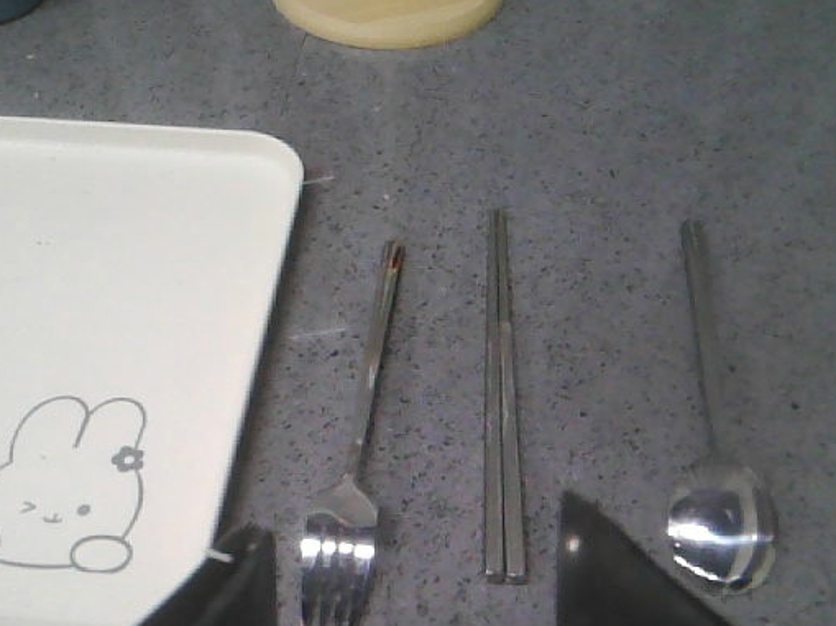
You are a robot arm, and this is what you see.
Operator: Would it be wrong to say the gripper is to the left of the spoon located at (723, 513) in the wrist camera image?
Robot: no
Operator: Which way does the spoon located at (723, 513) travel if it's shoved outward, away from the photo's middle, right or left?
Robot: right
